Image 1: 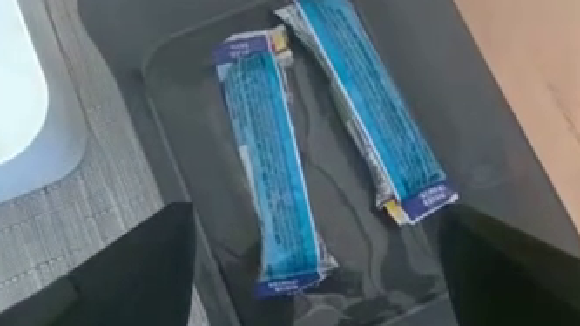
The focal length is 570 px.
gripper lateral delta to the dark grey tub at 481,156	right: 86 mm
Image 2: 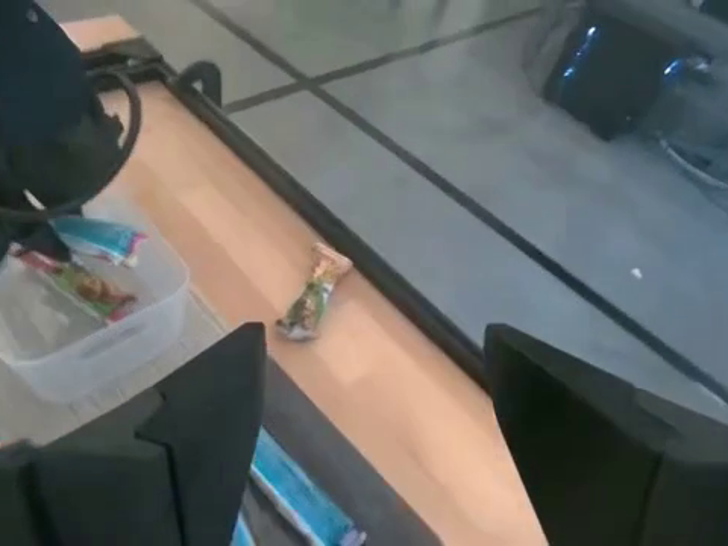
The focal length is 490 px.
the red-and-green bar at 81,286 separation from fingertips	396 mm
